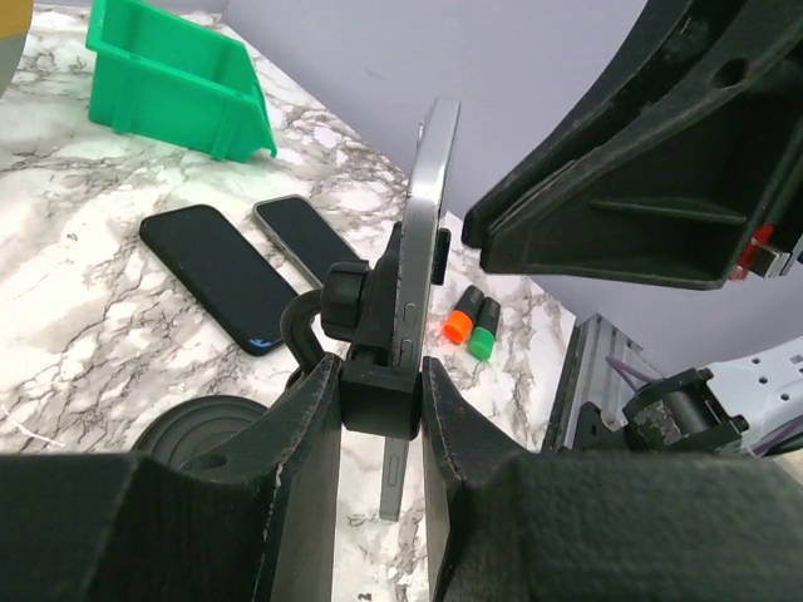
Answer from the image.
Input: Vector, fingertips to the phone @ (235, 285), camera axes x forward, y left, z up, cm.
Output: (25.3, 13.3, 3.7)
